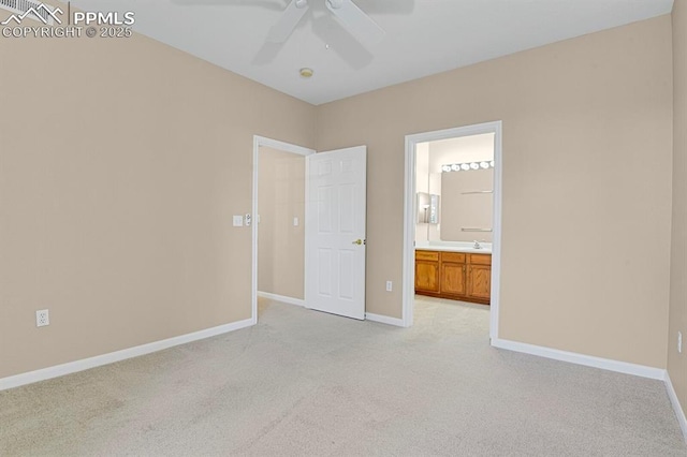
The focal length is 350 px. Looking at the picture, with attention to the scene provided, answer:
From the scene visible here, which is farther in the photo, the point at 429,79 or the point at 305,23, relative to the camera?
the point at 429,79

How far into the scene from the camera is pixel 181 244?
3.33 m

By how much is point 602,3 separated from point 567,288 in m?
2.16

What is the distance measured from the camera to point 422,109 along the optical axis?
3.84 meters

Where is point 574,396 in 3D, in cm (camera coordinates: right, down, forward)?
(155, 113, 238)

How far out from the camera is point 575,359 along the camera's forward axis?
2955 mm

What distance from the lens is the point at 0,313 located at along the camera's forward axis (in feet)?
7.70

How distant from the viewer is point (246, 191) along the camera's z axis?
387cm

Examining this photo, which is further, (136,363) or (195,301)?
(195,301)

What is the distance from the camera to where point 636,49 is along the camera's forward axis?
8.95 feet

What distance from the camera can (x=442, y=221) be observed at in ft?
19.9

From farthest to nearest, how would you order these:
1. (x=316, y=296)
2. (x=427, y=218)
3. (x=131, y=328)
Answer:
(x=427, y=218)
(x=316, y=296)
(x=131, y=328)

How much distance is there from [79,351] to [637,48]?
485 centimetres

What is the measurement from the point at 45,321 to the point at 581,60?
461cm

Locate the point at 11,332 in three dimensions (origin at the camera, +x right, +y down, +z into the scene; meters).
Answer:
(-2.24, 0.70, 2.39)

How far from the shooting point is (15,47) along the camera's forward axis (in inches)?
94.2

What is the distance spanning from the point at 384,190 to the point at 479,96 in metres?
1.37

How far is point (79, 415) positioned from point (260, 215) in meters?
3.63

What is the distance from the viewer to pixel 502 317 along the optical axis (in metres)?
3.31

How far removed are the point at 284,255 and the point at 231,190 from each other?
5.30ft

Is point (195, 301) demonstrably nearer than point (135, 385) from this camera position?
No

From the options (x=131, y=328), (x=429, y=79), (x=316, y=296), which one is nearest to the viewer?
(x=131, y=328)

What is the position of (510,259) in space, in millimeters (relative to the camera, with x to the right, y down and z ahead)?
(1543, 283, 3271)
